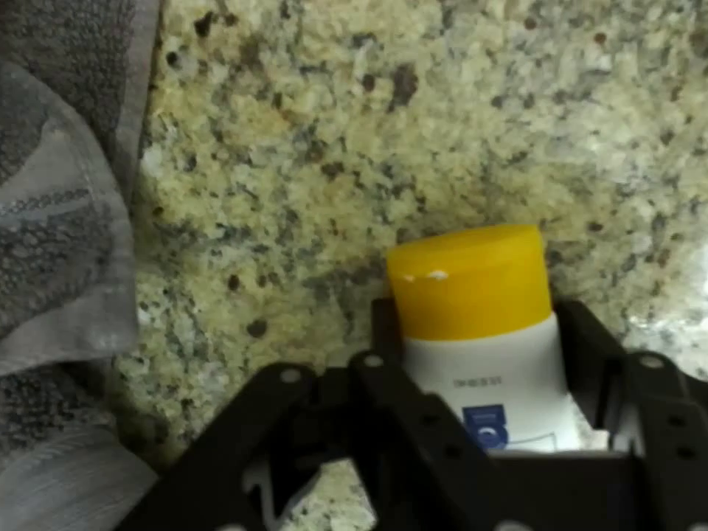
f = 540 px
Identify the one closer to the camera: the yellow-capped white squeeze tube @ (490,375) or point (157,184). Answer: Should be the yellow-capped white squeeze tube @ (490,375).
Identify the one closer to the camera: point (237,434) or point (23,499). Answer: Should be point (237,434).
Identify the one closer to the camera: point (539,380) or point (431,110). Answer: Should be point (539,380).
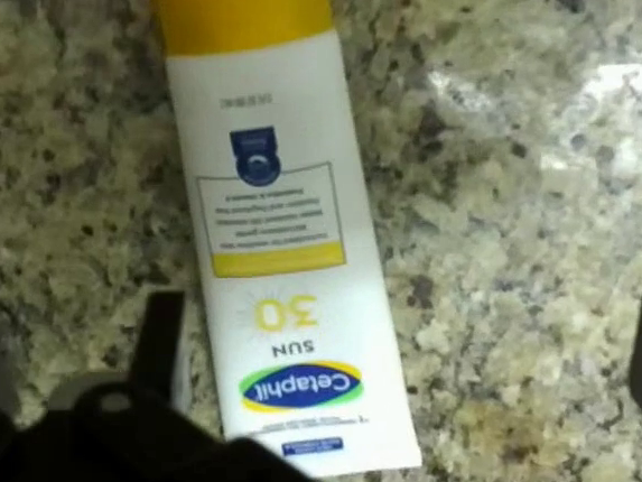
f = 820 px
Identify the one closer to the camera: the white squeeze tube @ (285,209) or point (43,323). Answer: Should be the white squeeze tube @ (285,209).
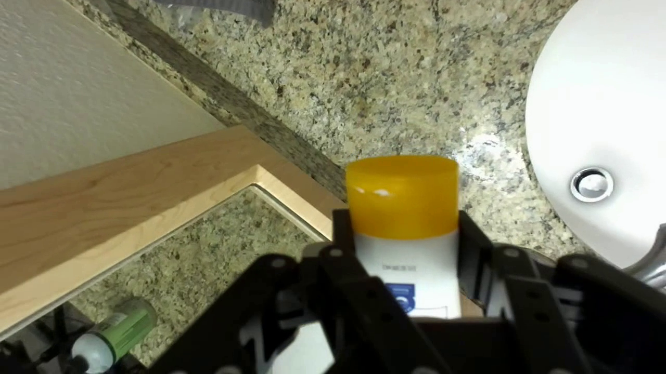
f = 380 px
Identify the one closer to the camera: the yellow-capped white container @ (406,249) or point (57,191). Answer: Should be the yellow-capped white container @ (406,249).
